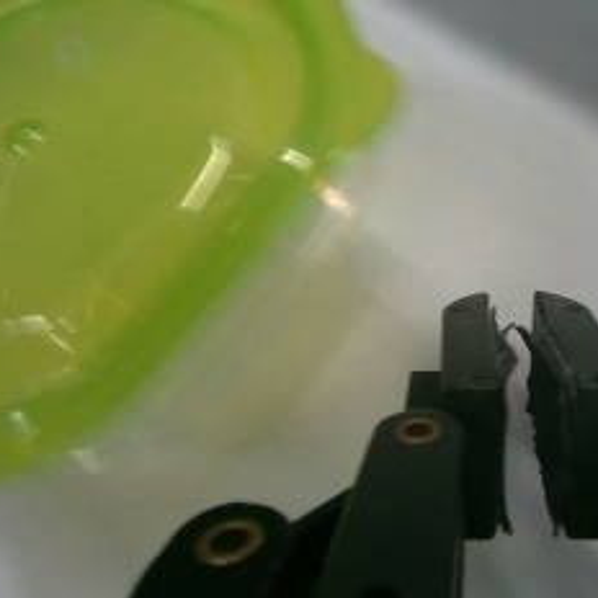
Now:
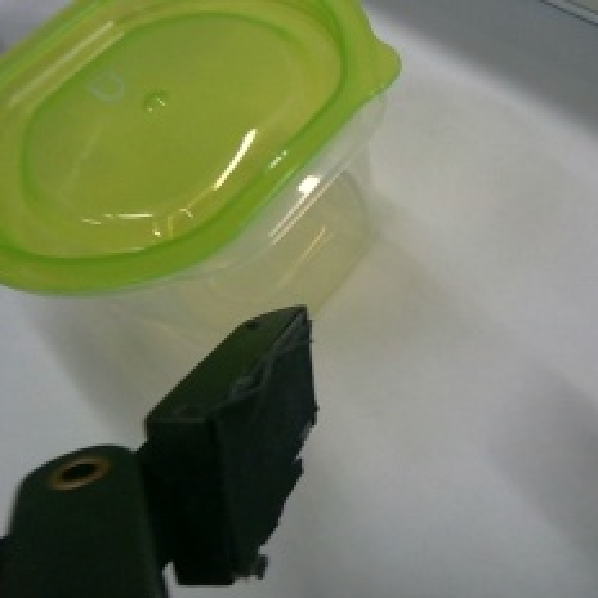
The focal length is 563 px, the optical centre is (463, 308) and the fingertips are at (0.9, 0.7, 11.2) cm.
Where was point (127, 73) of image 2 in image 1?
out of view
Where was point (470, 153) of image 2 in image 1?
[489, 181]
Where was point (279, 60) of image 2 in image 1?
[217, 67]
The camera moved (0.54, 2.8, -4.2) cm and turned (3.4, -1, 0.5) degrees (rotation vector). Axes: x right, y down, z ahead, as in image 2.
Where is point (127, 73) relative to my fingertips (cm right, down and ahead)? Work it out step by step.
Match in image 1: out of view, so can't triangulate
Depth ≈ 14.3 cm
Right of the camera = (x − centre x) × depth / focal length = (127 − 463) × 14.3 / 563 = -8.5 cm
Down from the camera = (y − centre y) × depth / focal length = (73 − 308) × 14.3 / 563 = -6.0 cm
Offset = (right, down, depth) − fingertips = (-8.5, -6.0, 14.3) − (0.9, 0.7, 11.2) = (-9.4, -6.7, 3.1) cm
Would closing now pinch that exact spot? no
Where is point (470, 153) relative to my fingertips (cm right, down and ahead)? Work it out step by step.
Match in image 1: (489, 181)
Lens distortion: small
Without the rotation = (489, 181) rotated by (-3.4, 1, -0.5) degrees = (498, 215)
Shift in y = 215 − 153 = 62 px
Pixels from centre = 215 − 308 = -93 px
Depth = (focal length × move down − pixels from centre × move ahead) / shift = (563 × 2.8 − (-93) × (-4.2)) / 62 = (1576.4 − 390.6) / 62 = 1185.8 / 62 = 19.1 cm
Right of the camera = (x − centre x) × depth / focal length = (470 − 463) × 19.1 / 563 = 0.2 cm
Down from the camera = (y − centre y) × depth / focal length = (153 − 308) × 19.1 / 563 = -5.3 cm
Offset = (right, down, depth) − fingertips = (0.2, -5.3, 19.1) − (0.9, 0.7, 11.2) = (-0.7, -6.0, 7.9) cm
Would closing now pinch that exact spot? no
